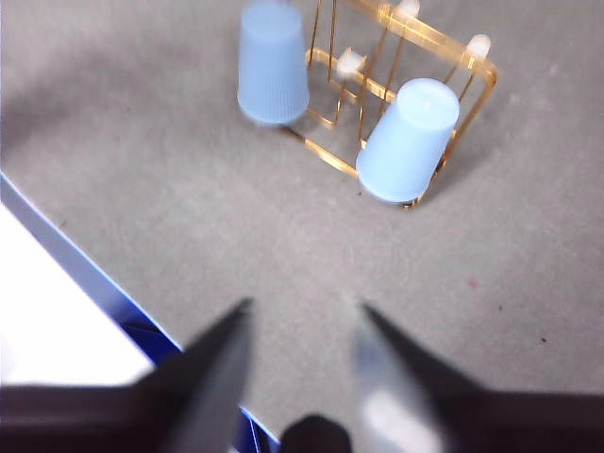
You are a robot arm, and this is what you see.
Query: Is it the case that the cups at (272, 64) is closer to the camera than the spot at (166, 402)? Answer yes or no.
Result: no
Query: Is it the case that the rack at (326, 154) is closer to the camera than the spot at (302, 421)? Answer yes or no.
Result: no
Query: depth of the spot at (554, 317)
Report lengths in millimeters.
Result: 457 mm
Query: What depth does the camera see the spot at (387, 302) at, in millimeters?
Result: 453 mm
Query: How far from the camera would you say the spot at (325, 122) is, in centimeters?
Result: 53.3 cm
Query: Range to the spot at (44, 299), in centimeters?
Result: 43.6 cm
